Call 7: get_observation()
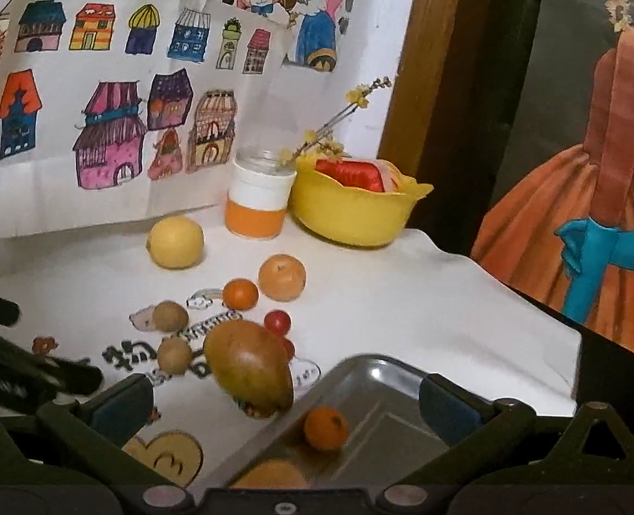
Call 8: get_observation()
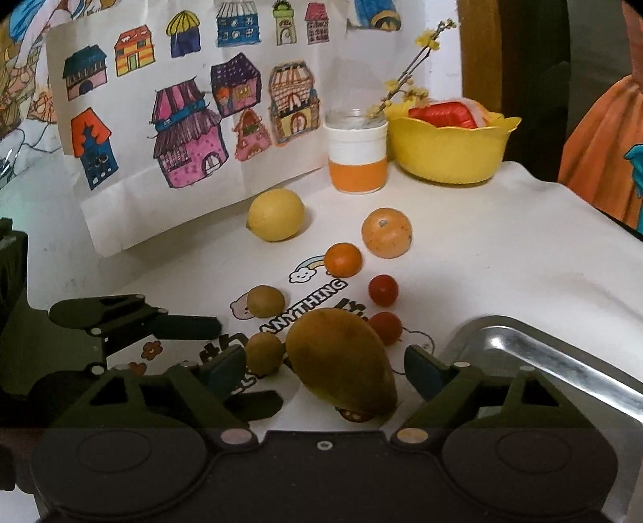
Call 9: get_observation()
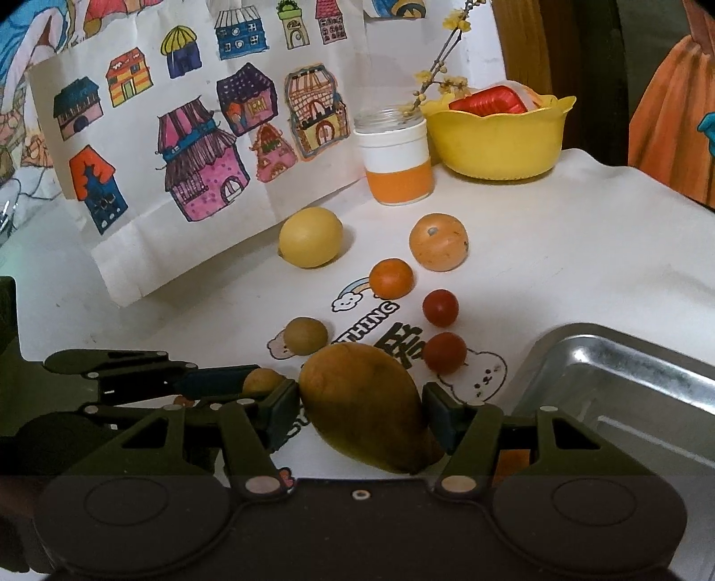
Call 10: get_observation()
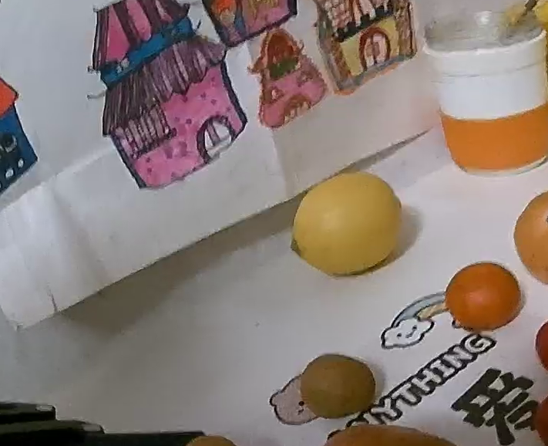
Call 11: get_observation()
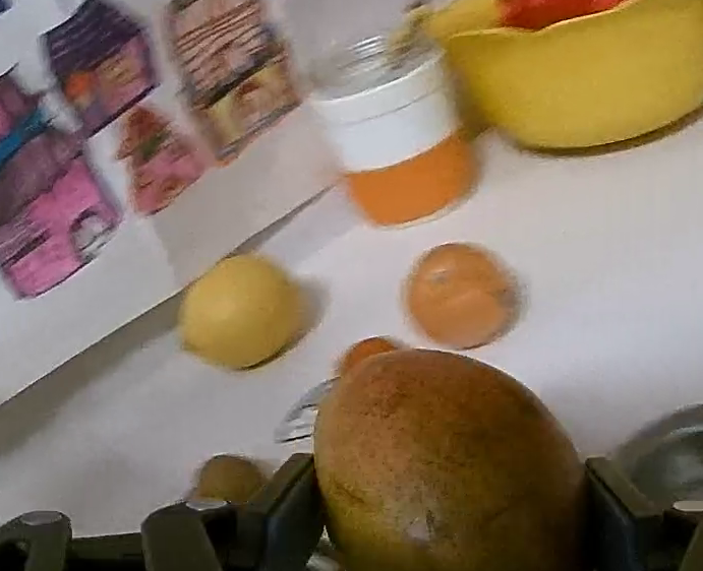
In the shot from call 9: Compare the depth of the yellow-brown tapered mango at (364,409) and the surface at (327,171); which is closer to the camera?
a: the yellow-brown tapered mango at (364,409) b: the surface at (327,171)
a

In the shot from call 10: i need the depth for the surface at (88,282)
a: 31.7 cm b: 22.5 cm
a

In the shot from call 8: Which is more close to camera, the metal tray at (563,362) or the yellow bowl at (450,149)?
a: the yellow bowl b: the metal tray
b

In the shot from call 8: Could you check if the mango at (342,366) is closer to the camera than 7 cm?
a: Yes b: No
b

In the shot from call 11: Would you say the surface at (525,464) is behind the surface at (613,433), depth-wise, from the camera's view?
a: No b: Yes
a

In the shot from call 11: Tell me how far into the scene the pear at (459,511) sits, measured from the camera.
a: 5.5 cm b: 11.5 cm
b

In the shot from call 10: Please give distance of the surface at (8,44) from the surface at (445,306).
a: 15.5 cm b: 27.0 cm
b

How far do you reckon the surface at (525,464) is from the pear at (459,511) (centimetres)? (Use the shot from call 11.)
1.5 cm

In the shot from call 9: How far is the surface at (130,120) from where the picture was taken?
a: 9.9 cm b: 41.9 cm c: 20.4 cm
c

